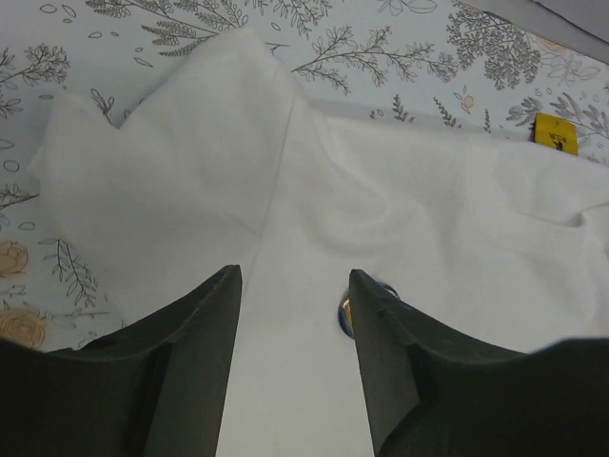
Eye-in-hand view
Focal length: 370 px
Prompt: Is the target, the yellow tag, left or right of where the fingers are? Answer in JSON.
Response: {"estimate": "right"}

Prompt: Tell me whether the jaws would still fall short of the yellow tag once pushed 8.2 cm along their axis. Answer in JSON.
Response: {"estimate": true}

